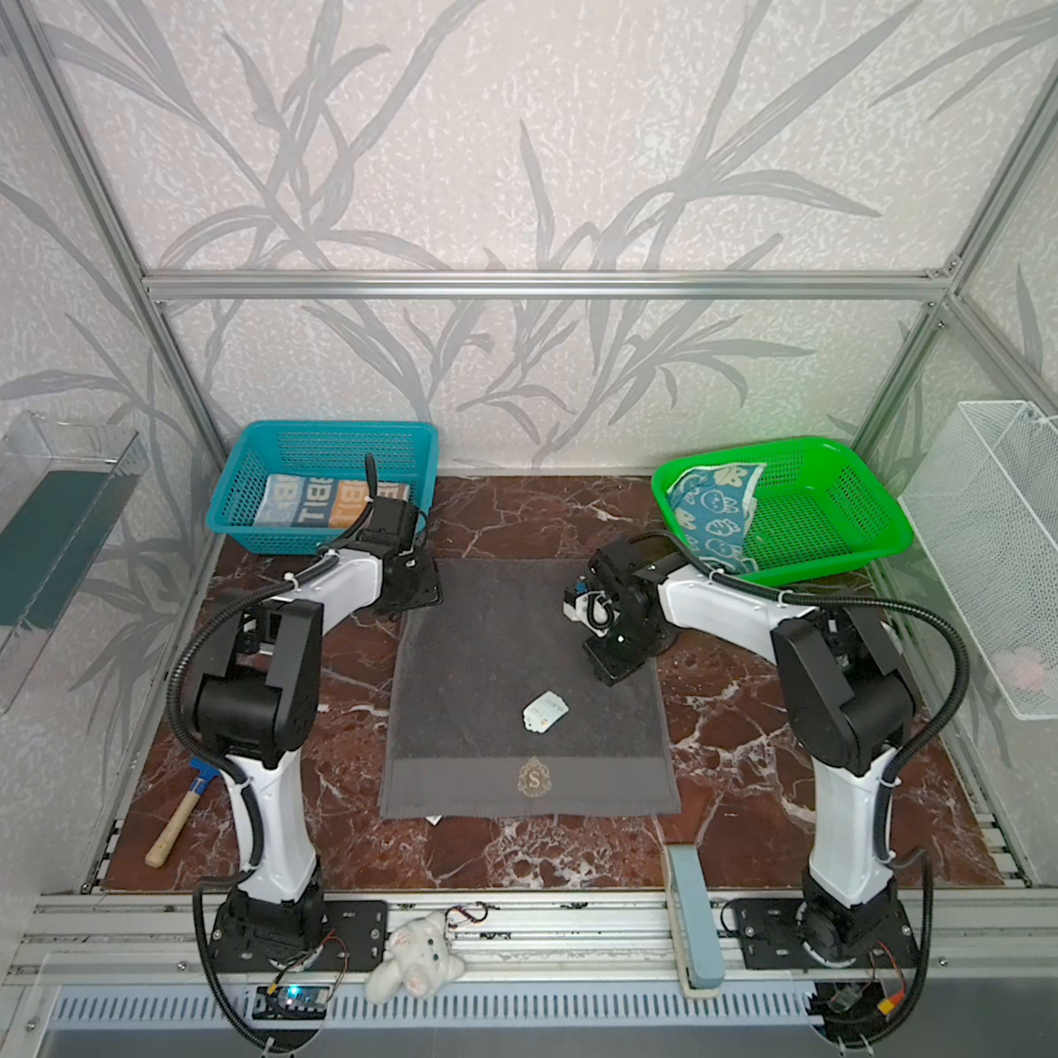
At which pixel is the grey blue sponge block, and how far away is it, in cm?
(702, 945), 69.8 cm
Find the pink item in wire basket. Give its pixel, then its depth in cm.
(1024, 668), 73.8 cm
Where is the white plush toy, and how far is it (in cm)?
(420, 955), 70.7 cm
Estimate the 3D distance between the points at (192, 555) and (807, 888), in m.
1.055
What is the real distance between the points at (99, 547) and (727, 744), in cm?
82.7
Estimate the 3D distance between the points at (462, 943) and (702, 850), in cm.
31.4
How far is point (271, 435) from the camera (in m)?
1.181
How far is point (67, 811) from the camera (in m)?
0.831
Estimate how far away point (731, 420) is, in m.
1.201
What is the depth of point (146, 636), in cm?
101.8
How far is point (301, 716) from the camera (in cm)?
54.8
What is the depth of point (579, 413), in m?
1.190
